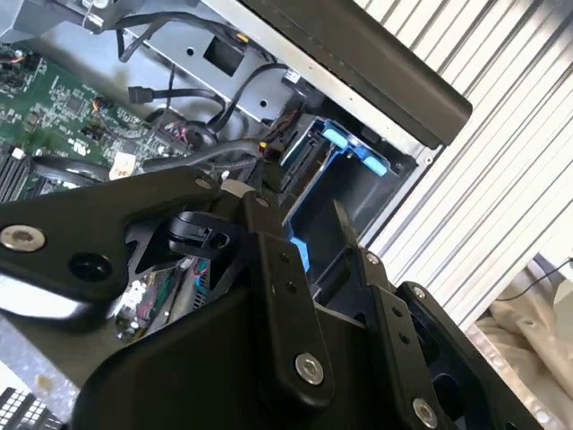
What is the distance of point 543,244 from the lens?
44.3cm

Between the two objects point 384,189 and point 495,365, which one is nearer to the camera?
point 384,189

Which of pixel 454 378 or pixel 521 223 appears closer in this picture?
pixel 454 378

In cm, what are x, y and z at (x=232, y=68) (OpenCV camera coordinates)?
(-3.8, -10.4, 25.1)

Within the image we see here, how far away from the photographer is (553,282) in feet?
2.452

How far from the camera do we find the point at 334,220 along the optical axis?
14.0 cm

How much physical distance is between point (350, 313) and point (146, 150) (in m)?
0.290

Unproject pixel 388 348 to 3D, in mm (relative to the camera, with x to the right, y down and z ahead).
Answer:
(23, 30, 78)

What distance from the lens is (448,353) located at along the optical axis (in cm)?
9.5

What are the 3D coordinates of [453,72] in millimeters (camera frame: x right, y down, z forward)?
(173, -146, 361)

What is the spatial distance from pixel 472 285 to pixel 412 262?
94 mm

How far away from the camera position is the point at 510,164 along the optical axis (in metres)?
0.399

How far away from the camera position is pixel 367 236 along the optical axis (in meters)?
0.228

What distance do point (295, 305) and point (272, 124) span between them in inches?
8.27

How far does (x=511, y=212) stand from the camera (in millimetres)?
421

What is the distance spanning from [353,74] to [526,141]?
1.005ft

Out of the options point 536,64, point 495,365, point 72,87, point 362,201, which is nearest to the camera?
point 362,201

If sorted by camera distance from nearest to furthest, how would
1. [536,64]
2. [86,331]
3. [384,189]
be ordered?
[86,331] < [384,189] < [536,64]

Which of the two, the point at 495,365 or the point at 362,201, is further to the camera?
the point at 495,365

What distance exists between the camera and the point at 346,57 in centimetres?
18.9

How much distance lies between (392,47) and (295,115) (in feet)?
0.298

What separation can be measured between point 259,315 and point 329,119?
0.165 m

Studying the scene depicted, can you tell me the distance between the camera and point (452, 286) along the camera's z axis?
447 millimetres
